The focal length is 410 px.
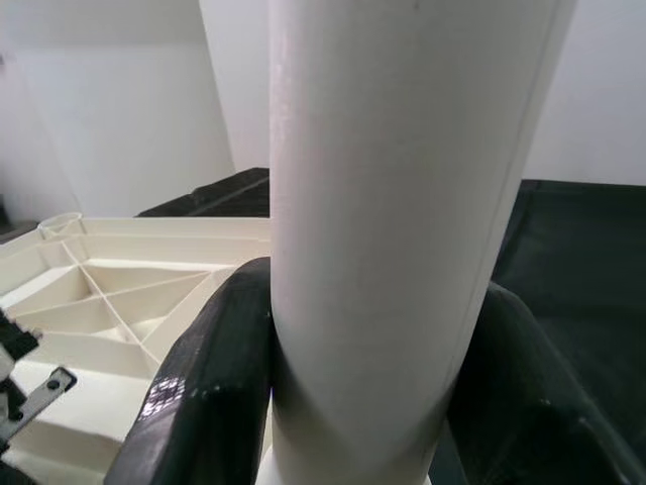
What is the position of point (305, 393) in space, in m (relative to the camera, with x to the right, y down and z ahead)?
(-0.003, 0.025, 0.064)

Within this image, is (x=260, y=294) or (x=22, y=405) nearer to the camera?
(x=260, y=294)

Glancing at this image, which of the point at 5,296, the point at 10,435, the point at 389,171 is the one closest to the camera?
the point at 389,171

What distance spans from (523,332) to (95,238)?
1.802 feet

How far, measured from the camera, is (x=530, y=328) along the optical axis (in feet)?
0.206

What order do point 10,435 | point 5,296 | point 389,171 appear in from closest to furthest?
point 389,171
point 10,435
point 5,296

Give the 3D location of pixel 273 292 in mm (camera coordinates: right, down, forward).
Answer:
(-8, 9, 65)

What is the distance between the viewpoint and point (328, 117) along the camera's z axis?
2.01 inches

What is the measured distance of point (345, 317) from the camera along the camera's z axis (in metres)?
0.056

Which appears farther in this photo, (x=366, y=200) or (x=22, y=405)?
(x=22, y=405)

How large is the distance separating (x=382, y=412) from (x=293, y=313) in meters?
0.020

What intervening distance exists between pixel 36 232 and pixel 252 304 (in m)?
0.543

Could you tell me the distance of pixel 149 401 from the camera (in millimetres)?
57

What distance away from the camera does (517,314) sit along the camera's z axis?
0.065 meters

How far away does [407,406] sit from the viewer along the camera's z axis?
0.062 metres

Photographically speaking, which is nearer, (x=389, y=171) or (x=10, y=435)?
(x=389, y=171)

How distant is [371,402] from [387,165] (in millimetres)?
35

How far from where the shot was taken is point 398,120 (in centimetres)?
4.9

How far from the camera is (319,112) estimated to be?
0.051 metres

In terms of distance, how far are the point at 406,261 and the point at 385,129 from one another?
17mm

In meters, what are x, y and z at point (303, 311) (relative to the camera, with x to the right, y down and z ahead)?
(-0.003, 0.011, 0.059)

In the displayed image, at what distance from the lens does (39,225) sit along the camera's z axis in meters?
0.508
